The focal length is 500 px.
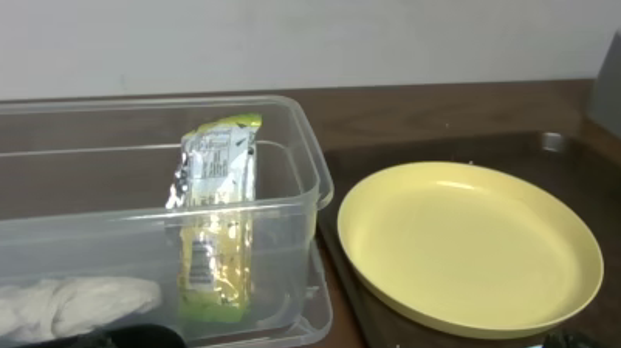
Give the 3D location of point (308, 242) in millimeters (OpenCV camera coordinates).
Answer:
(-1, 36, 265)

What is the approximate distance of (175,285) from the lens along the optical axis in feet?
0.862

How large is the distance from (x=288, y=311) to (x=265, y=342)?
0.022 metres

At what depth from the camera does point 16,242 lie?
230 millimetres

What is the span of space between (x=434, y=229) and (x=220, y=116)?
0.589 ft

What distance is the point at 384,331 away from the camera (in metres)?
0.302

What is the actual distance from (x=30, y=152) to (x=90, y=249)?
13.5 centimetres

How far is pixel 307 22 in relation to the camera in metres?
0.580

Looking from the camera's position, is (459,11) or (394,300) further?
(459,11)

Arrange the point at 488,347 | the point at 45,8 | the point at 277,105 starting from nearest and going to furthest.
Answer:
the point at 488,347, the point at 277,105, the point at 45,8

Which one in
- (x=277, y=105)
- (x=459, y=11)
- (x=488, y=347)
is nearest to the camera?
(x=488, y=347)

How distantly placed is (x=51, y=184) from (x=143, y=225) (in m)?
0.154

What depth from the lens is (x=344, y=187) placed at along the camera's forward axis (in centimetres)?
42.8

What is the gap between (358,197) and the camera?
39.0 cm

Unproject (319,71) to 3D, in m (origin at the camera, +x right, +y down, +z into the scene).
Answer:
(0.012, -0.124, 0.614)

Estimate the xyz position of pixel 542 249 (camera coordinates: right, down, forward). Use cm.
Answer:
(17.2, 5.6, 36.5)

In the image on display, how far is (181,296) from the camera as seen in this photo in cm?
26.7

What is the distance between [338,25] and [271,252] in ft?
1.291

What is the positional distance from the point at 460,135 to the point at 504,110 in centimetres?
9.7

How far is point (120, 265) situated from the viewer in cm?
25.0

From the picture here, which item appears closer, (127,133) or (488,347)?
(488,347)

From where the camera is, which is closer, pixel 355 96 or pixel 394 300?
pixel 394 300

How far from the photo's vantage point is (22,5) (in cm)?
52.3
